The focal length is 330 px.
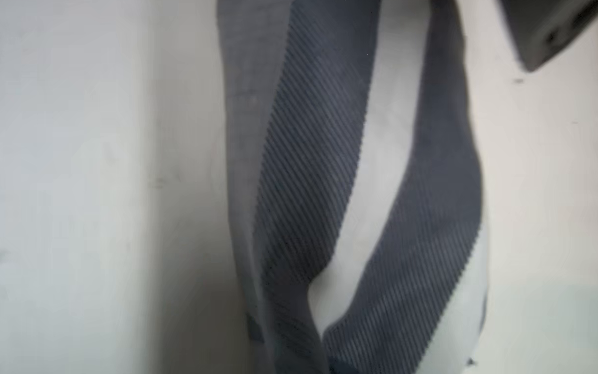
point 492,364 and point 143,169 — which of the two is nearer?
point 143,169

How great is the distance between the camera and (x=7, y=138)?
76 millimetres

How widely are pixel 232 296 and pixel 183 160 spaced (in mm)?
44

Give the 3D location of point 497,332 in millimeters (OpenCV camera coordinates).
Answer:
(147, 100, 240)

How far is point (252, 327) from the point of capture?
0.114 metres

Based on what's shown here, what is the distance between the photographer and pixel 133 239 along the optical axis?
91 millimetres

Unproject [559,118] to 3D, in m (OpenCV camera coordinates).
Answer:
(0.283, -0.069, 0.359)

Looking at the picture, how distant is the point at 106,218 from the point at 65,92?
0.030 m

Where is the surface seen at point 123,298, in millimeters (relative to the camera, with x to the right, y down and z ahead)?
(-47, 28, 89)

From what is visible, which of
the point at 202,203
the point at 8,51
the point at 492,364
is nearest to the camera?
the point at 8,51

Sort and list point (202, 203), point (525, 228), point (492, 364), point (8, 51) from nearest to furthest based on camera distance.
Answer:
point (8, 51), point (202, 203), point (492, 364), point (525, 228)

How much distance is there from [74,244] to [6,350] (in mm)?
25

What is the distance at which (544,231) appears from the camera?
0.315 metres

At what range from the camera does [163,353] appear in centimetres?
9.5

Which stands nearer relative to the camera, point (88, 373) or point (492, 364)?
point (88, 373)

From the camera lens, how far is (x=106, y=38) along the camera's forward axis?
0.291 feet

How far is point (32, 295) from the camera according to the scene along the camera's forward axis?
0.252 ft

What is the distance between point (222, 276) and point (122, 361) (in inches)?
1.35

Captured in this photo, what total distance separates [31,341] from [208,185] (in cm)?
5.6

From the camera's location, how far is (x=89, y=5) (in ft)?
0.284

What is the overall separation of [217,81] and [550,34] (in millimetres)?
89

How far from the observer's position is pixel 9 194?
7.5cm

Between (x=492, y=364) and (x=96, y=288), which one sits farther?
(x=492, y=364)
